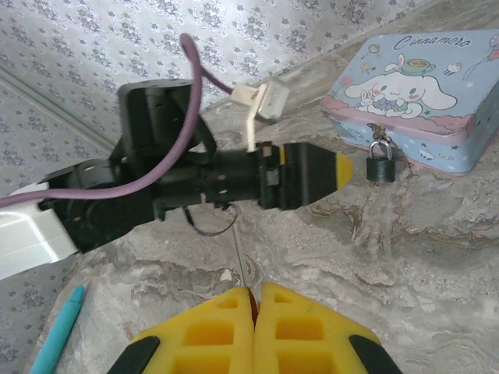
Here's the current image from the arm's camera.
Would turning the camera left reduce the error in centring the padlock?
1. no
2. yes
1. no
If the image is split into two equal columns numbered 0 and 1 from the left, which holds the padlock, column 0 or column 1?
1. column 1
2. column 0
1. column 1
